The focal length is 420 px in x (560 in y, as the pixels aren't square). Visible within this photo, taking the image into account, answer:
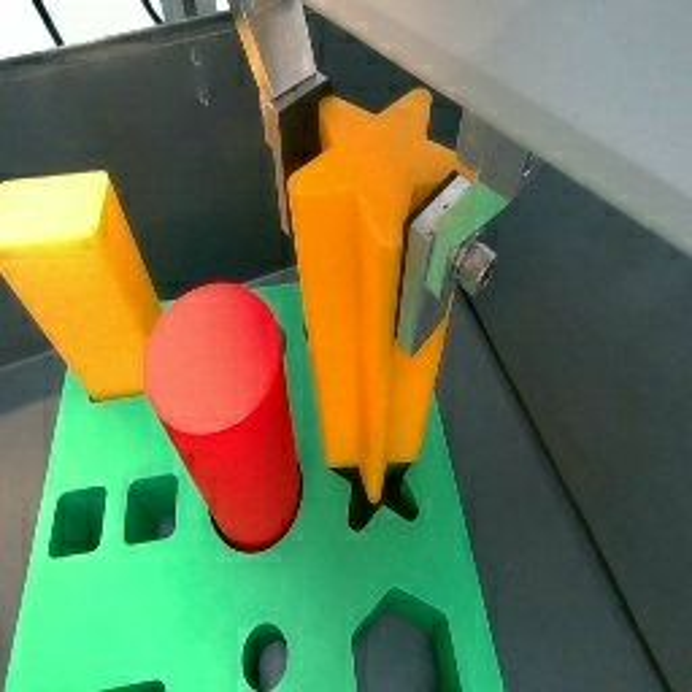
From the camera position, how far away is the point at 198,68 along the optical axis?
0.265 meters

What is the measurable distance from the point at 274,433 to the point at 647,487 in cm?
23.0

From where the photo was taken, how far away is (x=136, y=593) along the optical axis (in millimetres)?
211

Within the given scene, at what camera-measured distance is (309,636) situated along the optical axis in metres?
0.204

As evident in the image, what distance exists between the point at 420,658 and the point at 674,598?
0.145m

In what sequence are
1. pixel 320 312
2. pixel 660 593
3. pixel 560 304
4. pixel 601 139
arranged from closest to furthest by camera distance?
pixel 601 139 → pixel 320 312 → pixel 660 593 → pixel 560 304

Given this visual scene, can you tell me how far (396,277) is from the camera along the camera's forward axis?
123mm

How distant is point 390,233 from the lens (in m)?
0.114

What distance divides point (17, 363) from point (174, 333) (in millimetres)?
256

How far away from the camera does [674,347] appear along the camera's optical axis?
0.248m

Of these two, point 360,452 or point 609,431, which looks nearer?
point 360,452

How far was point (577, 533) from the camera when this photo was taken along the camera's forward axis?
0.274 meters

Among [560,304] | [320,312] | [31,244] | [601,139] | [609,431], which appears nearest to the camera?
[601,139]

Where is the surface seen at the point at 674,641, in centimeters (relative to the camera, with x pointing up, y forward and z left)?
(-12.4, 23.4, -18.7)

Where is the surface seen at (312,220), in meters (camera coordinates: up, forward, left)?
(0.028, 0.125, 0.008)

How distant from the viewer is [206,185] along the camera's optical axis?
309 millimetres

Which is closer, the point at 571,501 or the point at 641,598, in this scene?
the point at 641,598

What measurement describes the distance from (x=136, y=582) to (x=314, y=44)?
26.6 cm

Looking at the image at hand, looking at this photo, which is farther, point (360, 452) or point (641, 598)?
point (641, 598)

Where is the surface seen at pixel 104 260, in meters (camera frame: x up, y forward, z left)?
(0.029, 0.193, 0.108)

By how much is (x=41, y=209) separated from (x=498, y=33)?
19.6cm

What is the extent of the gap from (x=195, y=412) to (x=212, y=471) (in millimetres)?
26

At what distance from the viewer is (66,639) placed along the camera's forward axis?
0.202m
